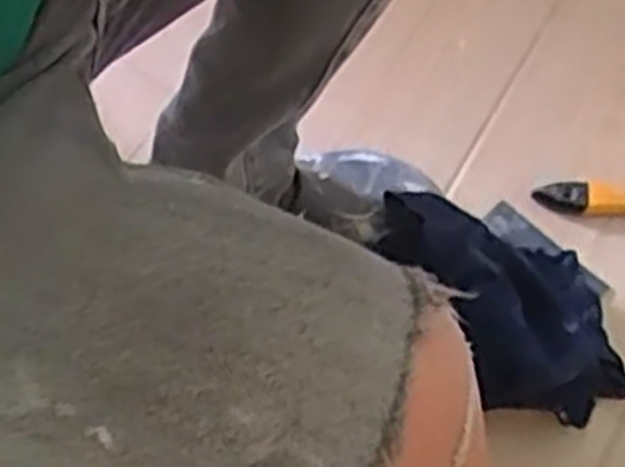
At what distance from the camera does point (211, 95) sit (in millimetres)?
674

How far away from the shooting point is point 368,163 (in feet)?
2.675

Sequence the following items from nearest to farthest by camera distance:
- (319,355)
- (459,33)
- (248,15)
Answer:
(319,355) < (248,15) < (459,33)

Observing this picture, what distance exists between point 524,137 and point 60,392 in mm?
668

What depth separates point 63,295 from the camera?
0.280m

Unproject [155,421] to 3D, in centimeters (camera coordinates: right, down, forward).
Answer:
(-4.3, 5.1, 26.2)

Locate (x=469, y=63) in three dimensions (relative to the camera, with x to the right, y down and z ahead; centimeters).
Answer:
(13.7, -15.2, 90.3)

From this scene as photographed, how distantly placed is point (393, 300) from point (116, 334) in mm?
79

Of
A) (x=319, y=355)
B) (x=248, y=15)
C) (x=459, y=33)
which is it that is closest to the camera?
(x=319, y=355)

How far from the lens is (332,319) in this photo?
26.9cm

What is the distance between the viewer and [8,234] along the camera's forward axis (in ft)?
0.980

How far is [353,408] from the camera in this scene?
0.857 ft

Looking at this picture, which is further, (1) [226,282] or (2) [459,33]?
(2) [459,33]

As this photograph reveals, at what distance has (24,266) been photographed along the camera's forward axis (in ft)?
0.950

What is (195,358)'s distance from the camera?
0.865 ft

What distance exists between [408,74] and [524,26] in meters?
0.117

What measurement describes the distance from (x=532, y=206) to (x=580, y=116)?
100 millimetres

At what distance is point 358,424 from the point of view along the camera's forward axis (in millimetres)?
260

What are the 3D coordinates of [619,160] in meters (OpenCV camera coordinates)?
(0.259, -0.063, 0.885)

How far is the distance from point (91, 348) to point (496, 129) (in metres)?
0.660

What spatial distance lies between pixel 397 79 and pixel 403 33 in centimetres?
4.5
